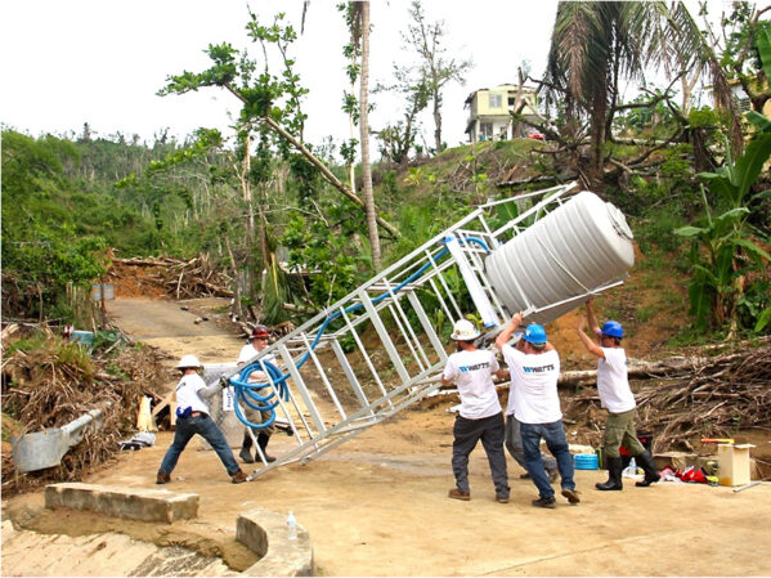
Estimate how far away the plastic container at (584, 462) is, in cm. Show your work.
Edges: (573, 461), (599, 461)
True size ≈ 28.1 cm
Apparent size = 599 − 573 = 26 px
Focal length ≈ 730 px
Distance = focal length × true size / apparent size = 730 × 28.1 / 26 = 789.0 cm
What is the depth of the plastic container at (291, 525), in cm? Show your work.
Edges: (290, 511), (293, 540)
True size ≈ 18.8 cm
Apparent size = √((293 − 290)² + (540 − 511)²) = 29 px
Distance = focal length × true size / apparent size = 730 × 18.8 / 29 = 473.2 cm
